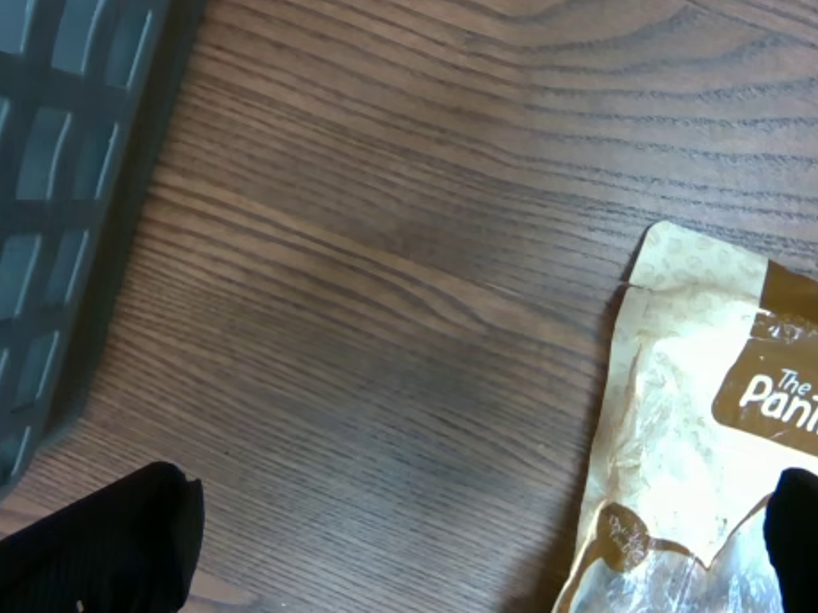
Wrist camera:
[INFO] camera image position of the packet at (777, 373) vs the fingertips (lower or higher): higher
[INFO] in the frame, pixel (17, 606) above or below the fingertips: below
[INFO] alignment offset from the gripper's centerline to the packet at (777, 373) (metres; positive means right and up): (0.108, -0.040)
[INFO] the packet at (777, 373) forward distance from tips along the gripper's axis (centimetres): 9.7
